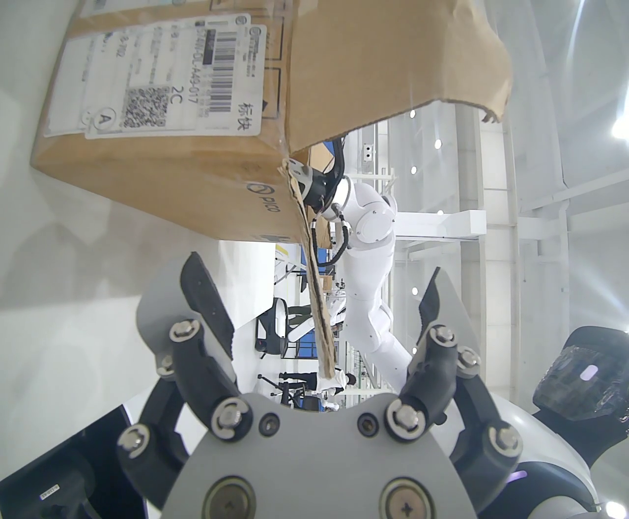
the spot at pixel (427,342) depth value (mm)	81
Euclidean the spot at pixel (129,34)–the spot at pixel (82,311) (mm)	199
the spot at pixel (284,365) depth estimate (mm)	4089
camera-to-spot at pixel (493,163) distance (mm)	4879
